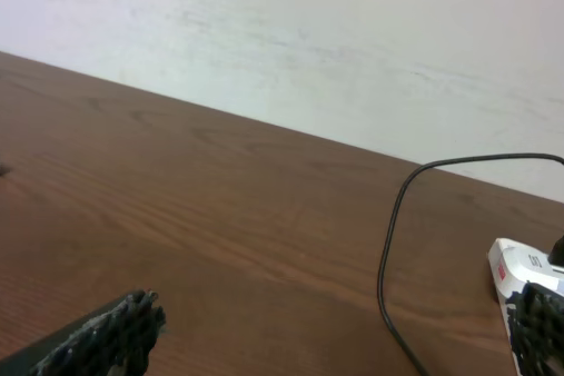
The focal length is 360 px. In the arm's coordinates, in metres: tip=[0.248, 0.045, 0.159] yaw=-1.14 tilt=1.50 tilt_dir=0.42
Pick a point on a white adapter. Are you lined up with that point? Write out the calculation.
White adapter: at (520, 263)
Where the gripper would land if lowered straight down: below the picture
Gap right in the picture: about 0.192 m
Gap up in the picture: about 0.191 m
Picture right, in the arm's axes = (cos(yaw), sin(yaw)) = (cos(-1.14), sin(-1.14)) = (0.418, -0.909)
Picture up, in the arm's axes = (-sin(yaw), cos(yaw)) = (0.909, 0.418)
Move = gap right * picture right + gap up * picture up = 0.192 * (0.418, -0.909) + 0.191 * (0.909, 0.418) = (0.254, -0.095) m
Goal = tip + move = (0.248, 0.045) + (0.254, -0.095) = (0.502, -0.050) m
Length of the move = sqrt(0.254^2 + (-0.095)^2) = 0.271 m
Lined up (within 0.02 m)? 0.271 >= 0.02, so no
